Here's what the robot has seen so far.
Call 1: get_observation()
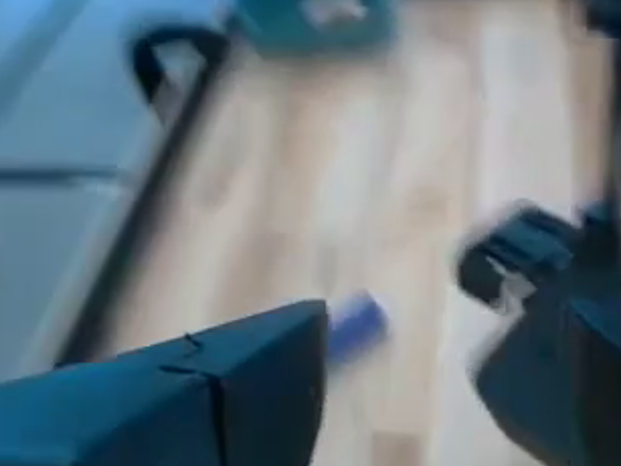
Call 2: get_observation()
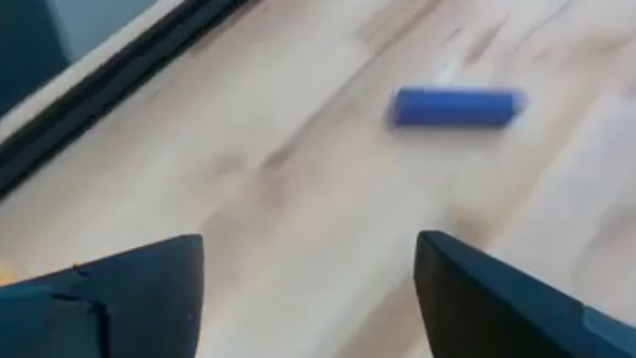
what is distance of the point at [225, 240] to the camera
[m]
About 0.333 meters.

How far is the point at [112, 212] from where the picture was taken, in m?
About 0.330 meters.

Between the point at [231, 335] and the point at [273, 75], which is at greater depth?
The point at [273, 75].

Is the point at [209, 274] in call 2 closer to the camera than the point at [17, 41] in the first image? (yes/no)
Yes.

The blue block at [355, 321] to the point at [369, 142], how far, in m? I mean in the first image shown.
About 0.182 meters.

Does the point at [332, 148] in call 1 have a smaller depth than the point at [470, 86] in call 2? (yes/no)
No.

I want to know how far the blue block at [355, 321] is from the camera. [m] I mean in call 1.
About 0.411 meters.

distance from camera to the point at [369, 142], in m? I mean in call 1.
About 0.537 meters.

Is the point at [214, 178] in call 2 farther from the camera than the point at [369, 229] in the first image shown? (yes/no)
No.

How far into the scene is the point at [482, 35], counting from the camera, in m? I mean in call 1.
About 0.602 meters.

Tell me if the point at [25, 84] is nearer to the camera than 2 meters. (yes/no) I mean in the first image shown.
No.

